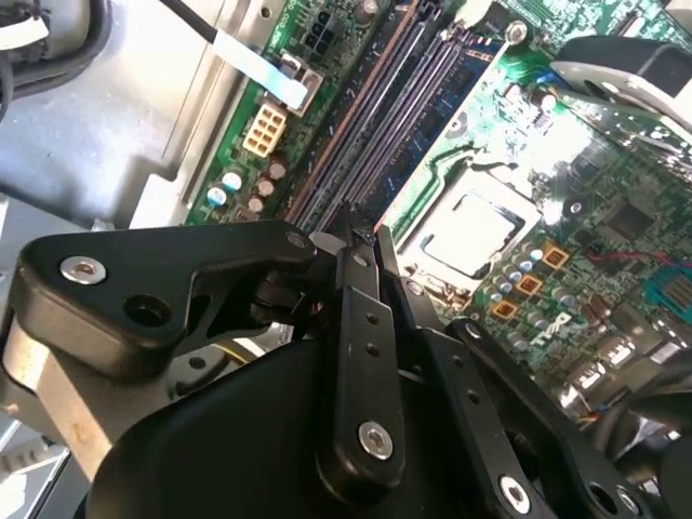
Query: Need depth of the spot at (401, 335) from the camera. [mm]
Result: That's 108 mm.
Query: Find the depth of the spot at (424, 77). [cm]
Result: Around 16.2 cm.
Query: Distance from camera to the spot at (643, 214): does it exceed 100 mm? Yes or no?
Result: yes
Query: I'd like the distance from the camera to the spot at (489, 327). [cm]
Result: Depth: 23.9 cm.
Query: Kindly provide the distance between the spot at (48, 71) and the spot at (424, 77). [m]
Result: Roughly 0.146 m.
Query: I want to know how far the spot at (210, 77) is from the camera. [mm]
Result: I'd say 179 mm.
